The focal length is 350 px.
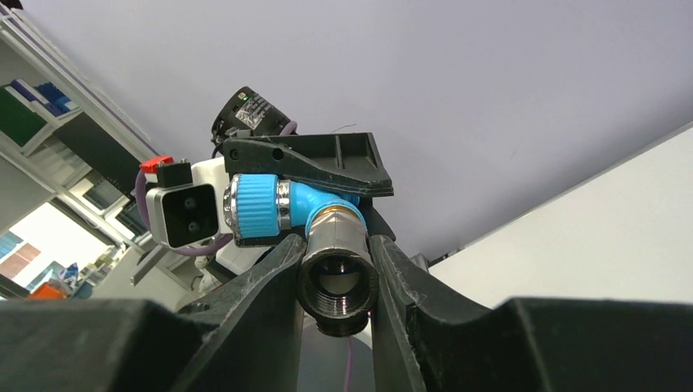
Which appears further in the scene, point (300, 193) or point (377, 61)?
point (377, 61)

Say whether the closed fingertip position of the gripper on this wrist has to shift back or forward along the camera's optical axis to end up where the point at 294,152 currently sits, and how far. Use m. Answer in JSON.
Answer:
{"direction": "forward", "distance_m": 0.069}

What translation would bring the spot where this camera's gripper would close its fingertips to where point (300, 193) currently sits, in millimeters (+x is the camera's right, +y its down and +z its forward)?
(-22, -18, 53)

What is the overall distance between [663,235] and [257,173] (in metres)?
0.64

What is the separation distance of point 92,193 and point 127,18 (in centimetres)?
230.3

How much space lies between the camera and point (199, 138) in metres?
0.66

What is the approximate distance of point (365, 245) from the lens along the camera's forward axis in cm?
12.5

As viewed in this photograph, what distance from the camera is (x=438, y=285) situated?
0.09m

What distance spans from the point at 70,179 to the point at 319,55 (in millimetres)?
2467

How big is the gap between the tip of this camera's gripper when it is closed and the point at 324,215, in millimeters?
12

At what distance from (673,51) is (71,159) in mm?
2856

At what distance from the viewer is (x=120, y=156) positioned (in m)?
0.74

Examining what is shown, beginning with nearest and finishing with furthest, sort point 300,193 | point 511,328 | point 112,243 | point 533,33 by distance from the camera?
1. point 511,328
2. point 300,193
3. point 533,33
4. point 112,243

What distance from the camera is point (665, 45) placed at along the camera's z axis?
0.61 meters

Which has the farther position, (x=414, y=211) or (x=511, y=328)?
(x=414, y=211)

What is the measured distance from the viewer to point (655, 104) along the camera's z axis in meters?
0.67

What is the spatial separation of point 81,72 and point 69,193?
89.03 inches

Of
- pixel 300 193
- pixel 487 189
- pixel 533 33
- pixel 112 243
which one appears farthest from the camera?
pixel 112 243

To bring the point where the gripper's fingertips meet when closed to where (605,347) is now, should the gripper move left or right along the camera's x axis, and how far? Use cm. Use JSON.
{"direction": "right", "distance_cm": 2.6}

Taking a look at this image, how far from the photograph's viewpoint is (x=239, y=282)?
0.290ft

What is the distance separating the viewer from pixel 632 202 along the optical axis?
60.7 cm

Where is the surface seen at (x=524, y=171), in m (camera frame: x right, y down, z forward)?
(0.373, -0.048, 0.726)

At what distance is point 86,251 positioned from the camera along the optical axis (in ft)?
8.23

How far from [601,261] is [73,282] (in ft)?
9.08

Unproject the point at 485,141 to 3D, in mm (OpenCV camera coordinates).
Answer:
(281, -104, 695)

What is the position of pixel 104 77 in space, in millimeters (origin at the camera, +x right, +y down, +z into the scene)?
(-411, -200, 598)
